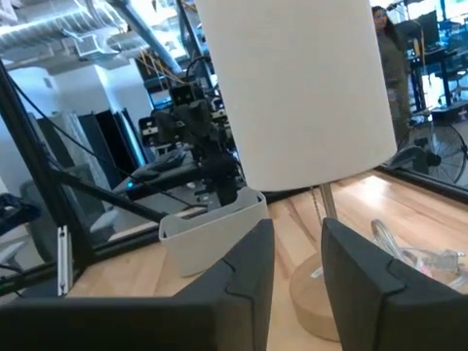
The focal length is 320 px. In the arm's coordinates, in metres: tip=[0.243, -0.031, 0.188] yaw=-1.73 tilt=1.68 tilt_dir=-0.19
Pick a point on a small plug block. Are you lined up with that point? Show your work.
Small plug block: pixel (446, 261)
Spot straight below the gripper: below the picture
Error right in the picture ≈ 0.148 m
Error up in the picture ≈ 0.226 m
Picture right, in the arm's axes = (cos(yaw), sin(yaw)) = (cos(-1.73), sin(-1.73)) = (-0.159, -0.987)
Picture up, in the arm's axes = (-sin(yaw), cos(yaw)) = (0.987, -0.159)
Move = error right × picture right + error up × picture up = 0.148 × (-0.159, -0.987) + 0.226 × (0.987, -0.159) = (0.200, -0.182) m
Goal = tip + move = (0.243, -0.031) + (0.200, -0.182) = (0.443, -0.213) m
Length of the move = √(0.200² + (-0.182)²) = 0.270 m
Lined up (within 0.02 m)? 0.270 ≥ 0.02, so no
